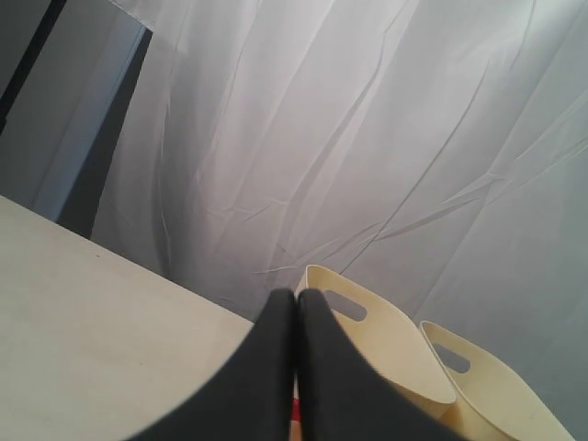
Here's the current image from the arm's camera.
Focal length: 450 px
the spot at [428, 268] observed depth (cm): 84
distance camera to the spot at [326, 264] (cm): 85
camera range to the spot at [110, 147] (cm): 100
the spot at [93, 413] range from camera (cm): 41
the spot at [326, 264] ↔ the spot at [428, 268] distance (cm): 19
less depth (the spot at [363, 208] vs the spot at [27, 204]): spot at [363, 208]
the spot at [23, 304] observed depth (cm): 49
